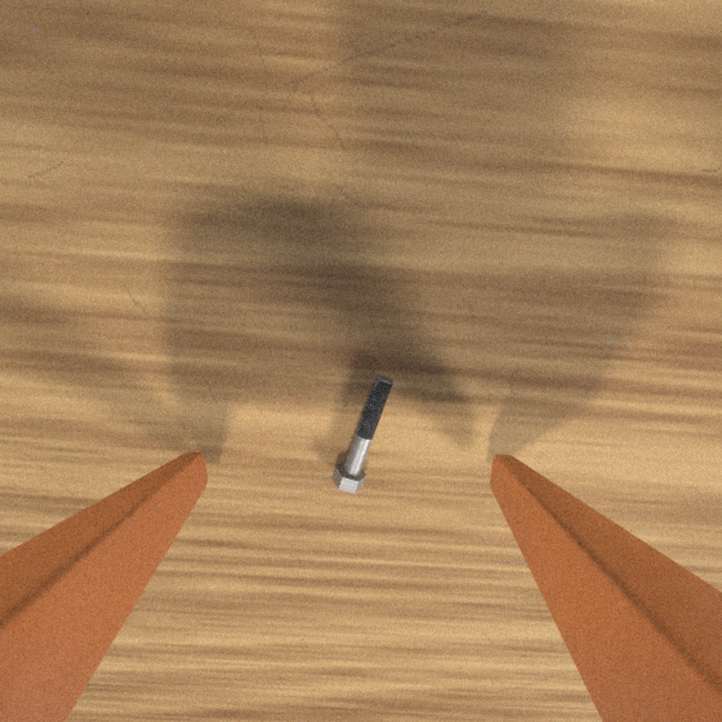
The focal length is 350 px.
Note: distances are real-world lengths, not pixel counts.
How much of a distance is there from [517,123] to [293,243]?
0.067 m

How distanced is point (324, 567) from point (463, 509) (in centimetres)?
5.7

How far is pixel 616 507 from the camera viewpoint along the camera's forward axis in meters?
0.124

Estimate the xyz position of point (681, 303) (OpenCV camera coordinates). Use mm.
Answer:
(96, -17, 104)

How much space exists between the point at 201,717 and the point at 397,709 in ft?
0.287

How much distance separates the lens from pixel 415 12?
3.32 inches

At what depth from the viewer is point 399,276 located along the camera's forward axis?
0.333 ft

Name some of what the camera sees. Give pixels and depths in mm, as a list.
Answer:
- bolt (351,469): 111 mm

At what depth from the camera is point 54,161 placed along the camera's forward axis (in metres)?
0.093

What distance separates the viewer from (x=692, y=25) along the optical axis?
85 millimetres

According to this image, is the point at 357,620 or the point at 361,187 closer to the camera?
the point at 361,187

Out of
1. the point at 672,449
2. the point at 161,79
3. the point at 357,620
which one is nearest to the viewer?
the point at 161,79

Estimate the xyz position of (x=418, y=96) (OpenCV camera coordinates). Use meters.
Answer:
(0.015, -0.068, 0.089)

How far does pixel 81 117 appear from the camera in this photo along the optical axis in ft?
0.296

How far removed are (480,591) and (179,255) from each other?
159 mm

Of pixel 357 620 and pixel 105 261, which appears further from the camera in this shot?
pixel 357 620

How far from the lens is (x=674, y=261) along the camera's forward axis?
0.101 metres

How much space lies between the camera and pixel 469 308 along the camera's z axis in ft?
0.342
